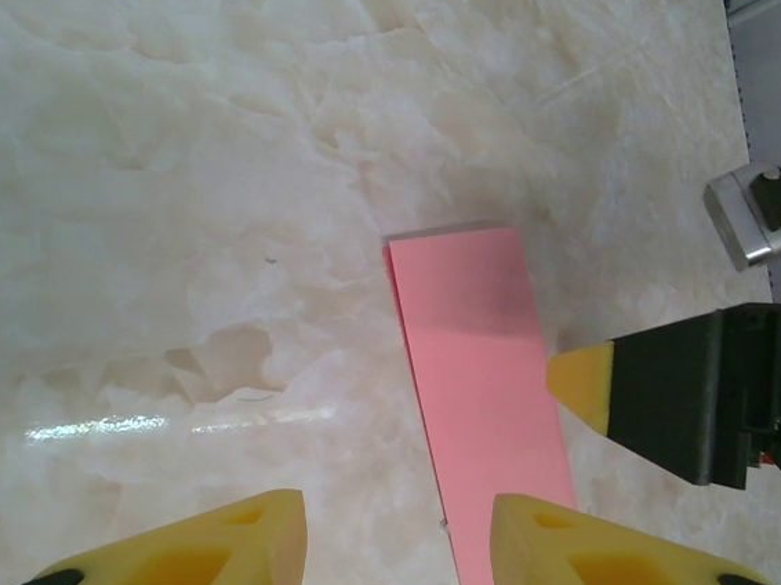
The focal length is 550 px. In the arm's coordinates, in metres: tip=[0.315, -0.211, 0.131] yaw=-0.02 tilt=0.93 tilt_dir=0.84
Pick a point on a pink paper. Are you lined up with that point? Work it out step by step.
Pink paper: pixel (464, 294)
Going straight down, the gripper lands at: (168, 472)
Gap right in the picture ≈ 0.139 m
Gap up in the picture ≈ 0.083 m
Picture right, in the arm's axes = (cos(yaw), sin(yaw)) = (cos(-0.02), sin(-0.02)) = (1.000, -0.020)
Picture up, in the arm's axes = (-sin(yaw), cos(yaw)) = (0.020, 1.000)
Move = gap right × picture right + gap up × picture up = 0.139 × (1.000, -0.020) + 0.083 × (0.020, 1.000) = (0.141, 0.080) m
New position = tip + move = (0.315, -0.211) + (0.141, 0.080) = (0.456, -0.131) m
Length of the move = √(0.141² + 0.080²) = 0.162 m
Lined up (within 0.02 m)? 0.162 ≥ 0.02, so no
